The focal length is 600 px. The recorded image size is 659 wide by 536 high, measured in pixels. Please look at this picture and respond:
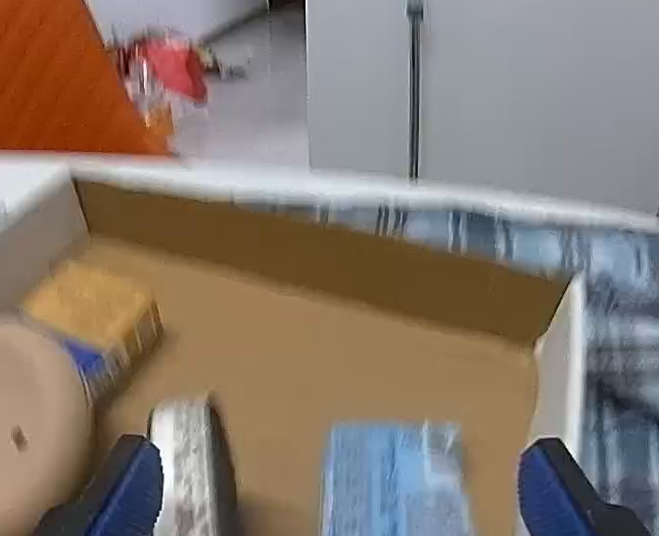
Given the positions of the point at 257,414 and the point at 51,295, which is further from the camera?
the point at 51,295

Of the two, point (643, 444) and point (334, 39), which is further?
point (334, 39)

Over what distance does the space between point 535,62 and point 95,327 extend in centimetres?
115.9

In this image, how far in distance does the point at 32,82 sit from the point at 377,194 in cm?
68.8

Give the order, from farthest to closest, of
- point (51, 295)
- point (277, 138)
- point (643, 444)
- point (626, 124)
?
1. point (277, 138)
2. point (626, 124)
3. point (51, 295)
4. point (643, 444)

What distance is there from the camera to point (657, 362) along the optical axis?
20.2 centimetres

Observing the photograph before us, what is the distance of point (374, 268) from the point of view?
240 millimetres

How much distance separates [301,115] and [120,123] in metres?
1.573

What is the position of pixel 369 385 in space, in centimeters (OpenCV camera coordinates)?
(1.5, 4.4, 22.0)

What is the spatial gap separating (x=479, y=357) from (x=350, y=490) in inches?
3.69

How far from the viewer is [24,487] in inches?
6.15

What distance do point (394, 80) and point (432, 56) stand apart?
104 millimetres

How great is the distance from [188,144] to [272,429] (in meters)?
2.115

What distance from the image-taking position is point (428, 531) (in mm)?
146

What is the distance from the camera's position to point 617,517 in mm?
80

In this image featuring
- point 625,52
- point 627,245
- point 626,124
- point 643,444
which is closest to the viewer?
point 643,444

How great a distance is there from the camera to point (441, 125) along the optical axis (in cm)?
129.9

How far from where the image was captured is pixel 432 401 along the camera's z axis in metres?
0.214

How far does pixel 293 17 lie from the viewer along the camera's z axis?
12.397ft

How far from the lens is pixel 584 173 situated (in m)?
1.251

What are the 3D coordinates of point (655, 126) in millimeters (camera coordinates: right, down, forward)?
(698, -307, 1133)

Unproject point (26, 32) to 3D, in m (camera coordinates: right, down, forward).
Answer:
(-0.446, -0.350, 0.761)
